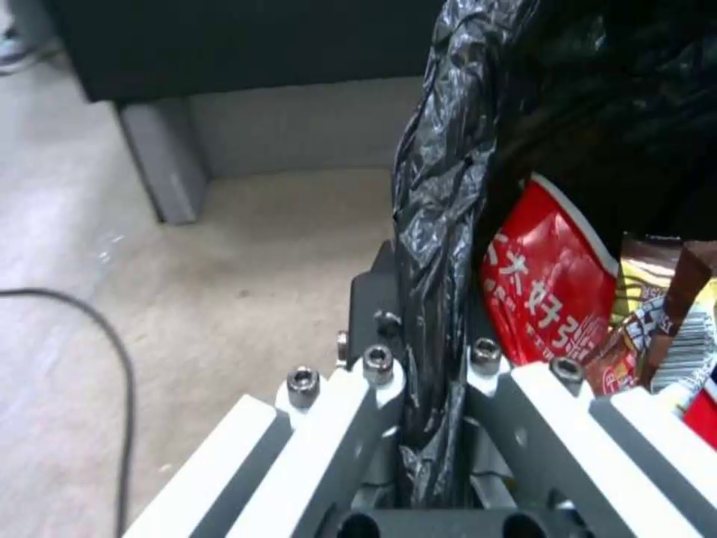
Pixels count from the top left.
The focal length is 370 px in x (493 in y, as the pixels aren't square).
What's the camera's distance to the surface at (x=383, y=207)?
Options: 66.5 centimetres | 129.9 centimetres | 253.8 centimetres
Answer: 66.5 centimetres
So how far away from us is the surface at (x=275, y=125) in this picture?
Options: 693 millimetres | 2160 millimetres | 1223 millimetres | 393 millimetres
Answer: 693 millimetres
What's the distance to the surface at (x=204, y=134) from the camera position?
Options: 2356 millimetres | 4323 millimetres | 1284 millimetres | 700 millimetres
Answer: 700 millimetres
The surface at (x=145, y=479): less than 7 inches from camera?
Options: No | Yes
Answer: No
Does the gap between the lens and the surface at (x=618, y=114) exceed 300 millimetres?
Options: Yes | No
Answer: No
